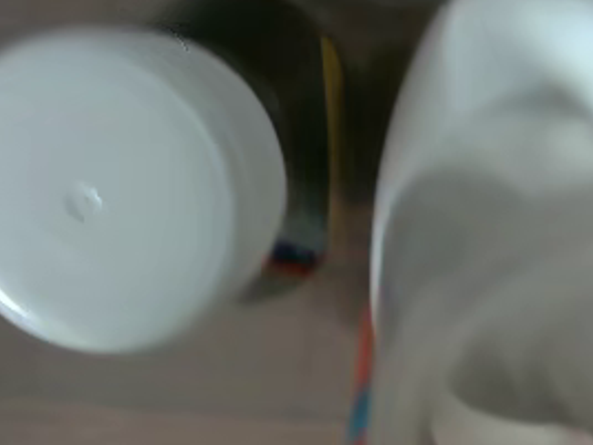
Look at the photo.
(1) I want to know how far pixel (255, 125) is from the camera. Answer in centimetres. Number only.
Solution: 7.3
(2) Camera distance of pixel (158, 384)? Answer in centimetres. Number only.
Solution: 20.2
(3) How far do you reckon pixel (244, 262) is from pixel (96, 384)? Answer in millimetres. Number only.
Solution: 147
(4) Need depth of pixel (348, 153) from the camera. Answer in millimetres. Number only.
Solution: 180
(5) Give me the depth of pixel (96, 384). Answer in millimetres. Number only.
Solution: 205
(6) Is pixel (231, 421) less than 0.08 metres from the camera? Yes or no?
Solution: no
